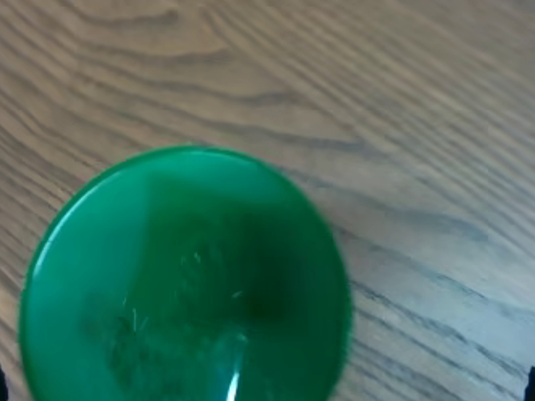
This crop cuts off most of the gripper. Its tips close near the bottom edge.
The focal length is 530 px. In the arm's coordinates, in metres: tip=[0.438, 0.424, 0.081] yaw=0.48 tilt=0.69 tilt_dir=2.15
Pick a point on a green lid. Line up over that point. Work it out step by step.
Green lid: at (186, 304)
Going straight down, the gripper lands at: (275, 384)
Error right in the image ≈ -0.017 m
Error up in the image ≈ 0.015 m
Image right, in the arm's axes = (cos(yaw), sin(yaw)) = (cos(0.48), sin(0.48)) = (0.887, 0.462)
Image up, in the arm's axes = (-sin(yaw), cos(yaw)) = (-0.462, 0.887)
Move = error right × image right + error up × image up = -0.017 × (0.887, 0.462) + 0.015 × (-0.462, 0.887) = (-0.022, 0.005) m
Goal = tip + move = (0.438, 0.424) + (-0.022, 0.005) = (0.416, 0.429) m
Length of the move = √((-0.022)² + 0.005²) = 0.023 m
Lined up to begin with (within 0.02 m)? 0.023 ≥ 0.02, so no
